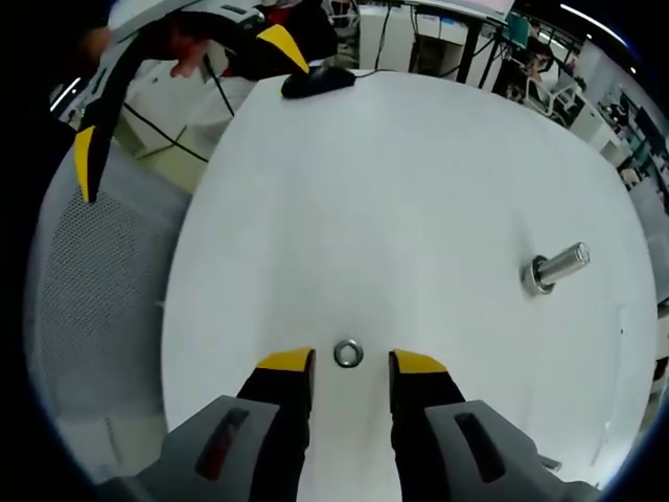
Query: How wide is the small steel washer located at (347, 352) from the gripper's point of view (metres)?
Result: 0.018 metres
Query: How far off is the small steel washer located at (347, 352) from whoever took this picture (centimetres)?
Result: 13.0 centimetres
